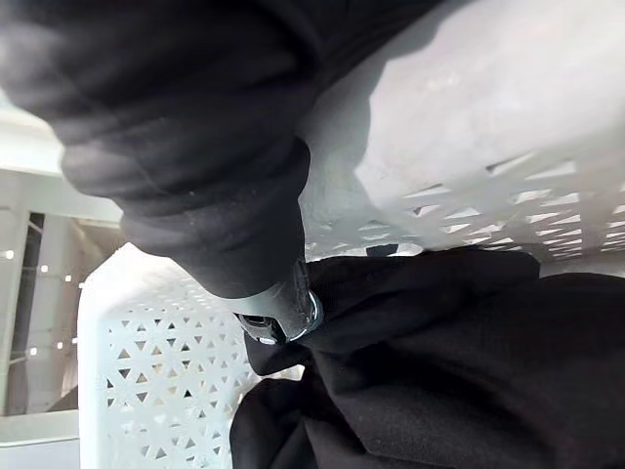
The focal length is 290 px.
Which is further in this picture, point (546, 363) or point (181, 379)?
point (181, 379)

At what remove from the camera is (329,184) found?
77 millimetres

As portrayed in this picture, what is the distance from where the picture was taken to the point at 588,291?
10.6 cm

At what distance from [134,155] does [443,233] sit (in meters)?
0.094

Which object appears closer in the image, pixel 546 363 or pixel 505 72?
pixel 505 72

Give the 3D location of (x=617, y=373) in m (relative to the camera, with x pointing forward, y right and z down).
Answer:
(0.085, 0.092, 0.038)

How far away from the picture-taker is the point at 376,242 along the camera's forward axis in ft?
0.356

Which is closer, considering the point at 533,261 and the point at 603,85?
the point at 603,85

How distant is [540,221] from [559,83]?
0.063 m

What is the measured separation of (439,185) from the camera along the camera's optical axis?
0.235ft

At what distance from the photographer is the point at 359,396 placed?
0.114 metres

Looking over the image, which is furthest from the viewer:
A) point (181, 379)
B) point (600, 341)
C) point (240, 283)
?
point (181, 379)

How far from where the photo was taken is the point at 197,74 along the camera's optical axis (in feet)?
0.137

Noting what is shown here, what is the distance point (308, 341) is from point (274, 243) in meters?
0.071

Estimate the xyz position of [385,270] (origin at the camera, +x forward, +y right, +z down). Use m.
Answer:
(0.115, 0.031, 0.010)

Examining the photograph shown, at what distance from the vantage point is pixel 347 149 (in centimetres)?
6.9

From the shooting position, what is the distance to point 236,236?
6.2 cm

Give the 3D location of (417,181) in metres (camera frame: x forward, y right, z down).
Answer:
(0.072, 0.027, -0.015)

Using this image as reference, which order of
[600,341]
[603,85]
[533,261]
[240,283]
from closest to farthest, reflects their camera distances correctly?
[603,85]
[240,283]
[600,341]
[533,261]

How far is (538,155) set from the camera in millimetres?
61

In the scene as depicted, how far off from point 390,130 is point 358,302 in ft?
0.236

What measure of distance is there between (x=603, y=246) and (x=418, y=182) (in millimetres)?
122

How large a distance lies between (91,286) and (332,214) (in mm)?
134
